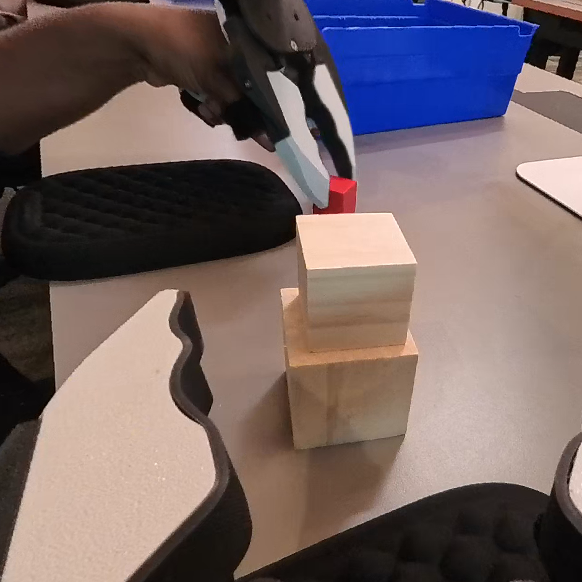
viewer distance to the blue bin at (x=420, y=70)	51.5 cm
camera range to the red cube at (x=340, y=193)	36.6 cm
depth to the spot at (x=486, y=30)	51.4 cm
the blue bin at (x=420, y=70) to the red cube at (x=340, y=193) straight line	23.8 cm
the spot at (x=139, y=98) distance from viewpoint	62.3 cm
